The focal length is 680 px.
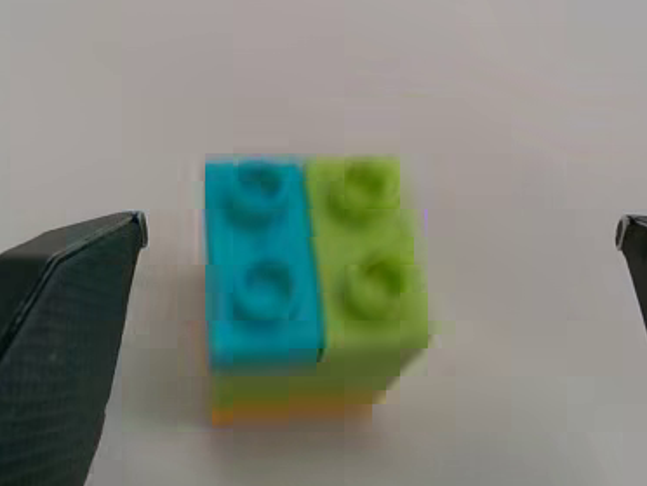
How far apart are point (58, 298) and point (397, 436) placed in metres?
0.062

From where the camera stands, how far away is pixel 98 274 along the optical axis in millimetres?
87

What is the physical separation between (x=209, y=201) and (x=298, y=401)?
0.035m

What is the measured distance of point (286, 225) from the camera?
0.100 metres

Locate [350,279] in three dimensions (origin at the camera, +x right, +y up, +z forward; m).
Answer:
(0.004, -0.005, 0.098)

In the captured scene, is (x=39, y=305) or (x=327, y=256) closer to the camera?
(x=39, y=305)

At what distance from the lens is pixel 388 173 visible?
10.3cm

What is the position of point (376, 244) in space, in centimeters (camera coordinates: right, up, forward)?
(0.8, 0.0, 10.1)

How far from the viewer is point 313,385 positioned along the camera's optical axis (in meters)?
0.106

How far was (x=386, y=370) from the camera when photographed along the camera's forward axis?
0.105 metres

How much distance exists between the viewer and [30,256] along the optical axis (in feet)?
0.243

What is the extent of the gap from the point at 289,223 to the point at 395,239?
0.016 m

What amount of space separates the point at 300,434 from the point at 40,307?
0.184 ft

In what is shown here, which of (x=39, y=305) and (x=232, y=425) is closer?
(x=39, y=305)

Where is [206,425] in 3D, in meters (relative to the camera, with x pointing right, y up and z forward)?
(-0.018, -0.028, 0.110)

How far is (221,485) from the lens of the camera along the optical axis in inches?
4.21

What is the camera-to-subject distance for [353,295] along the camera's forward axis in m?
0.097

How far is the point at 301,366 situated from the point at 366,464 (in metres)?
0.023

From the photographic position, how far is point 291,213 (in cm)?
10.1

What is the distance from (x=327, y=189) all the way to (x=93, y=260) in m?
0.036
